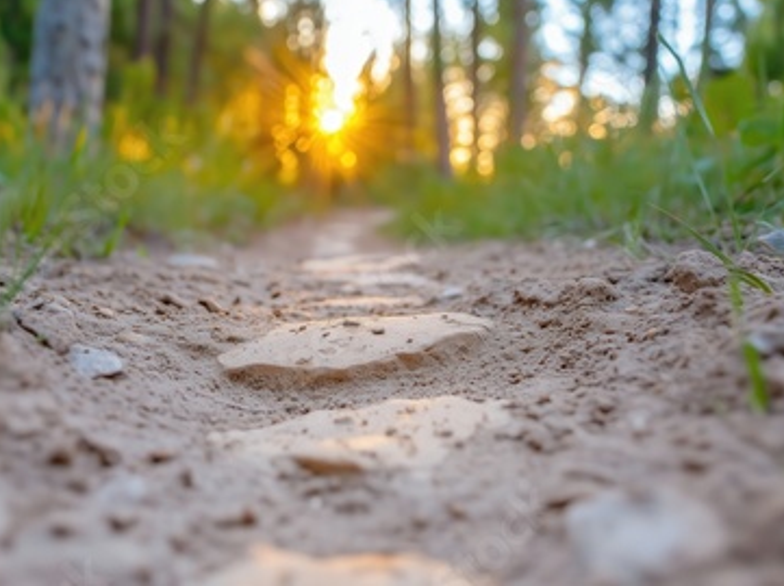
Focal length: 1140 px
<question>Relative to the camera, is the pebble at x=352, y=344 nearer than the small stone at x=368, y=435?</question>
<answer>no</answer>
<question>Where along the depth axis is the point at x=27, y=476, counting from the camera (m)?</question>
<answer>The camera is 0.460 metres from the point at x=27, y=476.</answer>
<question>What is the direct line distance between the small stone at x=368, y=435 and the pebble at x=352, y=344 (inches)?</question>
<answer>Looks like 6.0 inches.</answer>
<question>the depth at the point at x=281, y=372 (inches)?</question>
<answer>25.5 inches, roughly.</answer>
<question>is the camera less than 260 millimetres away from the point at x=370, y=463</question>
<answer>no</answer>
